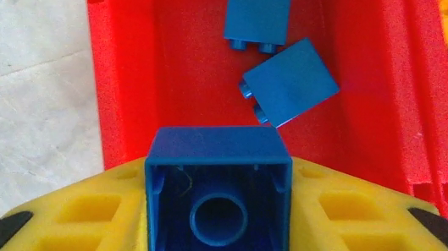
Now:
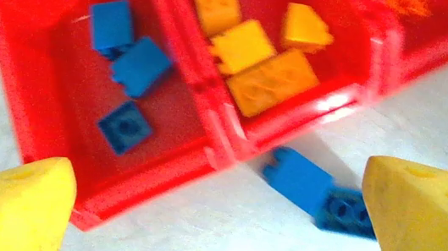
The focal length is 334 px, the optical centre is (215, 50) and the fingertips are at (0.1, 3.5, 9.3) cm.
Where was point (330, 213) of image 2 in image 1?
out of view
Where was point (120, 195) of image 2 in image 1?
out of view
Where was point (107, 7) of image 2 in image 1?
out of view
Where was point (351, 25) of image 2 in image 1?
out of view
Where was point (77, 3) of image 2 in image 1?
out of view
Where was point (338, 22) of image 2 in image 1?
out of view
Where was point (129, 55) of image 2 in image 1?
[276, 63]
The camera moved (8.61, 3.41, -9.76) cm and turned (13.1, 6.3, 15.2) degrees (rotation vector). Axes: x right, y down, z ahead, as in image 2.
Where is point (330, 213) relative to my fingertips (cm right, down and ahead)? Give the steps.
In image 1: out of view, so can't triangulate
Depth ≈ 24.4 cm
Right of the camera ≈ 8.5 cm
Down from the camera ≈ 12.1 cm
Offset = (right, down, depth) - fingertips = (8.5, 12.1, 24.4) - (0.1, 3.5, 9.3) = (8.4, 8.6, 15.1) cm
Between the fingers? no
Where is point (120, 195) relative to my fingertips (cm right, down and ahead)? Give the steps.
In image 1: out of view, so can't triangulate
Depth ≈ 22.9 cm
Right of the camera ≈ -6.6 cm
Down from the camera ≈ 10.1 cm
Offset = (right, down, depth) - fingertips = (-6.6, 10.1, 22.9) - (0.1, 3.5, 9.3) = (-6.7, 6.6, 13.6) cm
Between the fingers? no
